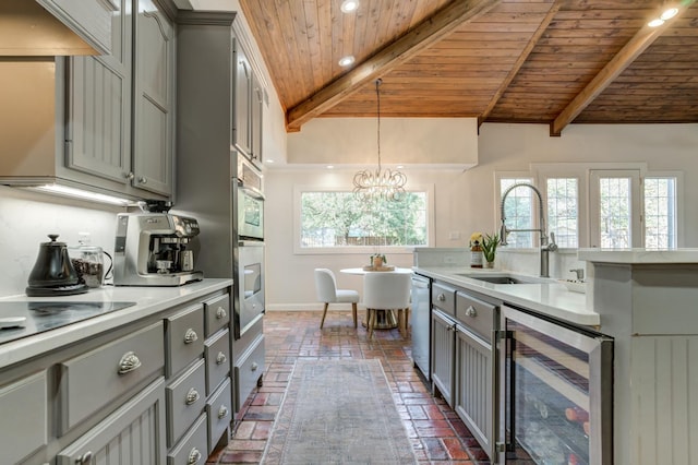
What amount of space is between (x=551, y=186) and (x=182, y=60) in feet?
19.1

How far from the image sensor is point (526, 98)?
547cm

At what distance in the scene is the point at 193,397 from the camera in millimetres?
1512

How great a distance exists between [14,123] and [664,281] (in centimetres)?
197

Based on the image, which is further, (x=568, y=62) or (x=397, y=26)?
(x=568, y=62)

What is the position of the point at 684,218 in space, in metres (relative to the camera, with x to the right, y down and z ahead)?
(5.56, -0.23, 6.00)

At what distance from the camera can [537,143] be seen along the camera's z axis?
6.05m

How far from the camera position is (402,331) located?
13.9 ft

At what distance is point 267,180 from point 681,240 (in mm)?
6893

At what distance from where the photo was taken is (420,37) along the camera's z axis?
3.90 meters

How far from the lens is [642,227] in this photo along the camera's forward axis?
595 cm

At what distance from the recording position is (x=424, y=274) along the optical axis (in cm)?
275

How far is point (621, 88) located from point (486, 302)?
217 inches

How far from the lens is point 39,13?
0.96 m

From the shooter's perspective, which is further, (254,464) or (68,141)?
(254,464)

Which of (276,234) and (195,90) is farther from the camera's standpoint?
(276,234)

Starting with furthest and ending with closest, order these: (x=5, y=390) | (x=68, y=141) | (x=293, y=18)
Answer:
1. (x=293, y=18)
2. (x=68, y=141)
3. (x=5, y=390)

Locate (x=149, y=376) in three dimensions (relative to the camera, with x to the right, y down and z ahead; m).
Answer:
(-0.66, 0.48, 1.20)

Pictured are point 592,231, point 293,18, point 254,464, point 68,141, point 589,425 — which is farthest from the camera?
point 592,231

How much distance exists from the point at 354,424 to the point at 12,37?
2.29m

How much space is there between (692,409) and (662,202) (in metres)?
6.83

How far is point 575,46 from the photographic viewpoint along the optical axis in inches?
176

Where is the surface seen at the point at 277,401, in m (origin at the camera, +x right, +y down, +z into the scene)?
(-0.49, 1.16, 2.50)
